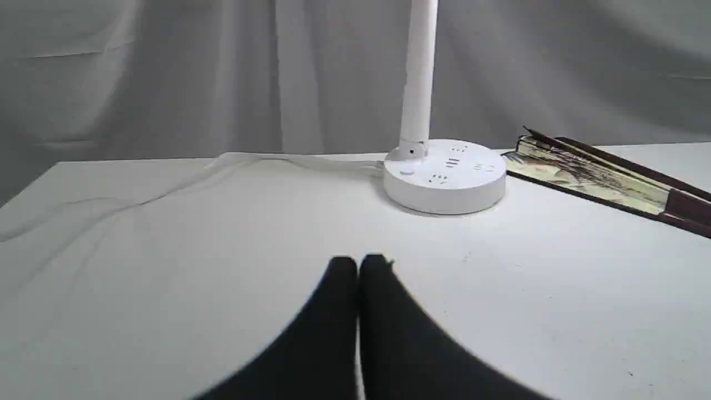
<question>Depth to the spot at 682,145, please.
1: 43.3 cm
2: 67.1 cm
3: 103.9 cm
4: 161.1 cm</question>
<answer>2</answer>
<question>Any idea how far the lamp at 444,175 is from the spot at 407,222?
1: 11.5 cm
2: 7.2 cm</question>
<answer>2</answer>
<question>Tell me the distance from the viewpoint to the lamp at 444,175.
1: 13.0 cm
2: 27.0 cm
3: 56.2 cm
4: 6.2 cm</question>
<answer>3</answer>
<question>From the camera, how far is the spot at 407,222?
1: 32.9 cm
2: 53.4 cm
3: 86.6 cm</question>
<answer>2</answer>
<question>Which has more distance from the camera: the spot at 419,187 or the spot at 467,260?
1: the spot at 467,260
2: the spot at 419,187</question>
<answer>2</answer>
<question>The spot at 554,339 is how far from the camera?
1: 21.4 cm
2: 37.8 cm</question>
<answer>2</answer>
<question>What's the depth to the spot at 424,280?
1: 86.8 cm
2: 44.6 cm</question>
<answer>2</answer>
